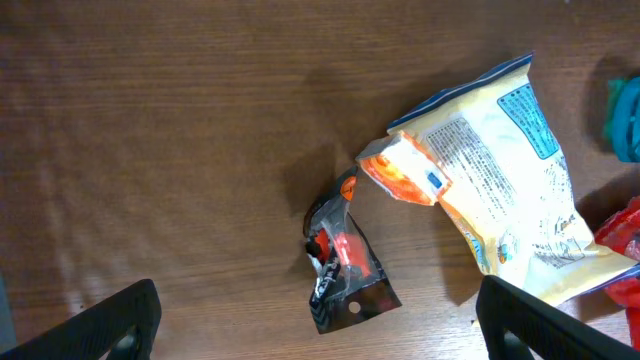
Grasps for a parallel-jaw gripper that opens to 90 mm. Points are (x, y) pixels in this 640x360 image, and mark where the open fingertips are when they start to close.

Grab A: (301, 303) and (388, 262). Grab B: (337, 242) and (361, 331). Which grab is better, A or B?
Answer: A

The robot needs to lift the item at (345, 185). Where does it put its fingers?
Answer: [[295, 243], [371, 218]]

